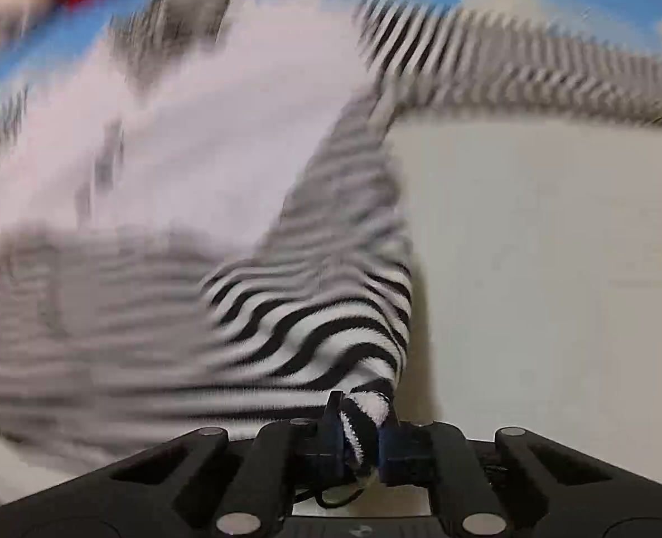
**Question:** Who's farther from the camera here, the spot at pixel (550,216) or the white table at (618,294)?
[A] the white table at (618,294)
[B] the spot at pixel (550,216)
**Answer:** B

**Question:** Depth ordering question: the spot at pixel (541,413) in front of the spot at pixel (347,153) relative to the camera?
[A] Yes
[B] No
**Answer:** A

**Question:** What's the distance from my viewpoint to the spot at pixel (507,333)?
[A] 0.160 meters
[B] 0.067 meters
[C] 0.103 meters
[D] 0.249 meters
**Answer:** D

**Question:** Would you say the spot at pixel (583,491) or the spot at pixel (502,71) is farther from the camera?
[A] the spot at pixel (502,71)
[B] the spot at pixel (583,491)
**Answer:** A

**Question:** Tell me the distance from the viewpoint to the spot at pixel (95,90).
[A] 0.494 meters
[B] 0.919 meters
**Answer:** A

